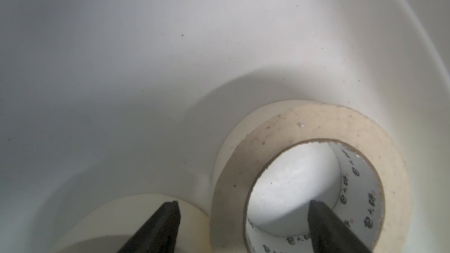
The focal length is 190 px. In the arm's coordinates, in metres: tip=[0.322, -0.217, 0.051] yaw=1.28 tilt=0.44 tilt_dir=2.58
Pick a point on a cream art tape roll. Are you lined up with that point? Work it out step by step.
Cream art tape roll: pixel (304, 150)
Spot straight below the gripper: (241, 209)
Gap right in the image ≈ 0.049 m
Gap up in the image ≈ 0.017 m
Image right, in the arm's axes = (cos(yaw), sin(yaw)) = (cos(1.28), sin(1.28)) = (0.287, 0.958)
Image up, in the arm's axes = (-sin(yaw), cos(yaw)) = (-0.958, 0.287)
Move = gap right × image right + gap up × image up = 0.049 × (0.287, 0.958) + 0.017 × (-0.958, 0.287) = (-0.002, 0.052) m
Goal = tip + move = (0.322, -0.217) + (-0.002, 0.052) = (0.320, -0.165) m
Length of the move = √((-0.002)² + 0.052²) = 0.052 m
Lined up (within 0.02 m)? 0.052 ≥ 0.02, so no
